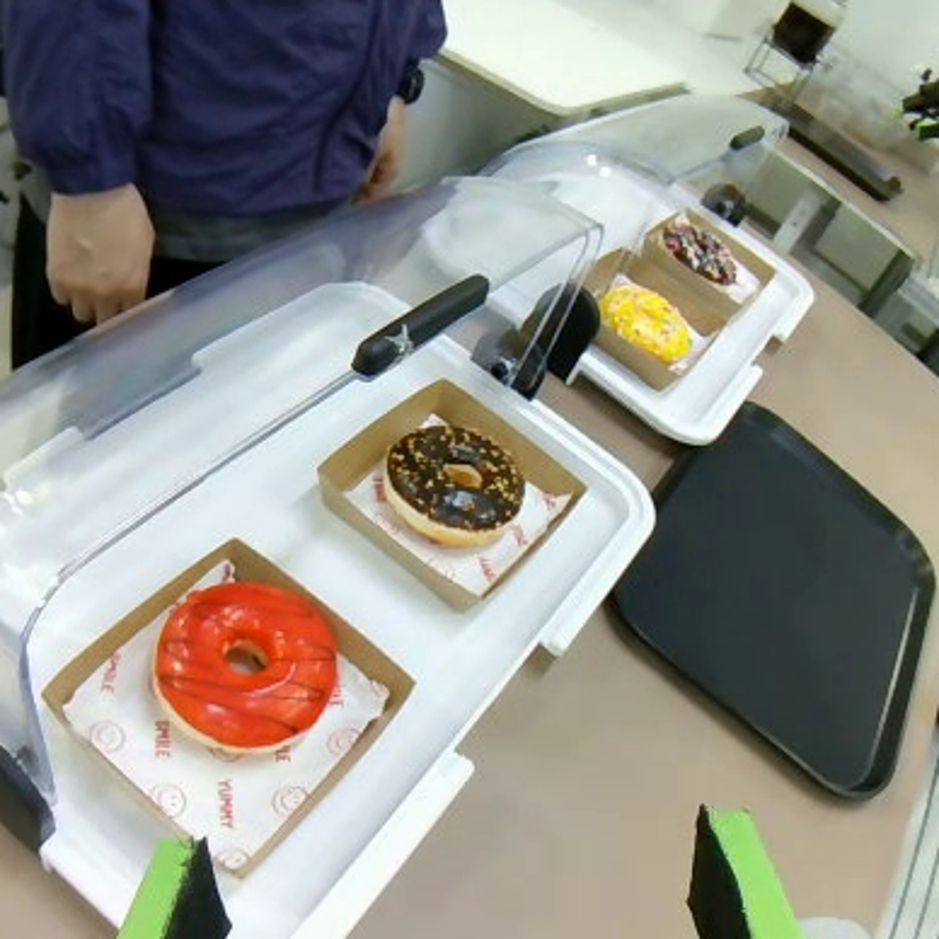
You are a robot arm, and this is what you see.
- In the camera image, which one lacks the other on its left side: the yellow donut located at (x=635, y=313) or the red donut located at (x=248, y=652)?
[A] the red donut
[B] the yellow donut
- A
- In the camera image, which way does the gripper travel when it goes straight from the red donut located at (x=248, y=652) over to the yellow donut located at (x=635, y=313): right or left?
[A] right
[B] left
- A
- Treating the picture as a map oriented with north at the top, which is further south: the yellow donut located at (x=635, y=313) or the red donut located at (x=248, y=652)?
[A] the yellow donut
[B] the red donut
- B
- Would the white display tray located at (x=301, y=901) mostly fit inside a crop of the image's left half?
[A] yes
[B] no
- A
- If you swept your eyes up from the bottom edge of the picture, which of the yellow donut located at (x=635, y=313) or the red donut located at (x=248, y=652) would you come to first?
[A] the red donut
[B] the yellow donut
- A
